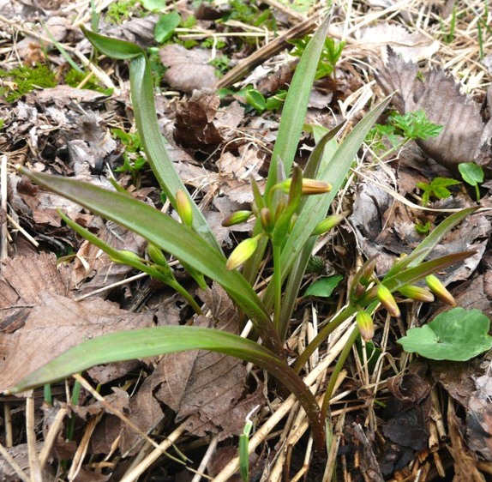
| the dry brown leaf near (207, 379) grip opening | 1.7 inches |
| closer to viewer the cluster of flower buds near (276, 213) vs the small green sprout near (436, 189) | The cluster of flower buds |
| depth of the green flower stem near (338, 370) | 11.8 inches |
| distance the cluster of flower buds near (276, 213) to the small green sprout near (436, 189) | 5.7 inches |
